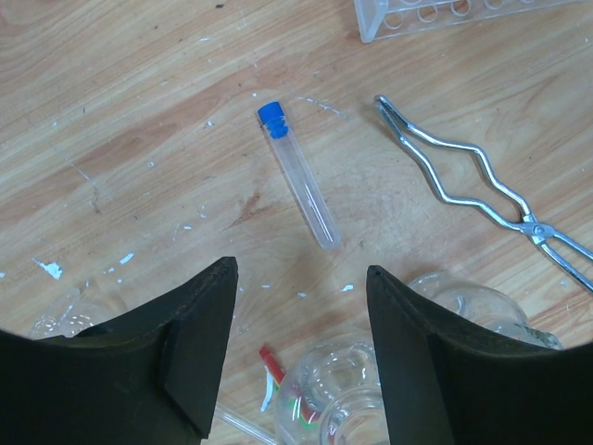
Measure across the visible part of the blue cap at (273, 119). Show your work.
Actual size ≈ 1.8 cm
Edges: (266, 105), (282, 137)
Apparent size = √((282 − 266)² + (137 − 105)²) = 36 px
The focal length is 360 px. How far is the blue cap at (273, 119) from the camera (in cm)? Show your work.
Depth = focal length × actual size / apparent size = 360 × 1.8 / 36 = 18.0 cm
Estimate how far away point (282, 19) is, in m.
0.20
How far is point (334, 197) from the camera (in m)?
0.20
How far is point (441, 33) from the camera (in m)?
0.20
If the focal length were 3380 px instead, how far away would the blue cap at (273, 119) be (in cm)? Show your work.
Depth = focal length × actual size / apparent size = 3380 × 1.8 / 36 = 169.0 cm
